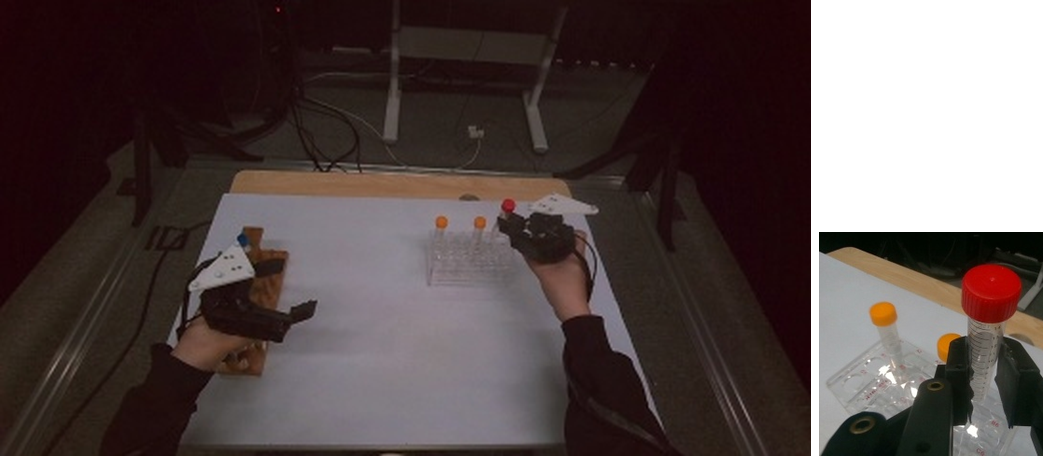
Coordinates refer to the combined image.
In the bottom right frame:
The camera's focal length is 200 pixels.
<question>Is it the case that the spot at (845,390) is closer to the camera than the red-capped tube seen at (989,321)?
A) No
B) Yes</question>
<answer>A)</answer>
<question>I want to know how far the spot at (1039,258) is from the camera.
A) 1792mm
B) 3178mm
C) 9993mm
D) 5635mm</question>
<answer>A)</answer>
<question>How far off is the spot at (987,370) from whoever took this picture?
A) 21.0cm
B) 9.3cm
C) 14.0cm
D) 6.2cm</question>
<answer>B)</answer>
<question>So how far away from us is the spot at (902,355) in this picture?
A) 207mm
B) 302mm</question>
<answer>A)</answer>
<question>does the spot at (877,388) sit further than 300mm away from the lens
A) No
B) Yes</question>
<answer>A)</answer>
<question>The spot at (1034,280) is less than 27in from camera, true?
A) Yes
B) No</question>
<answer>B)</answer>
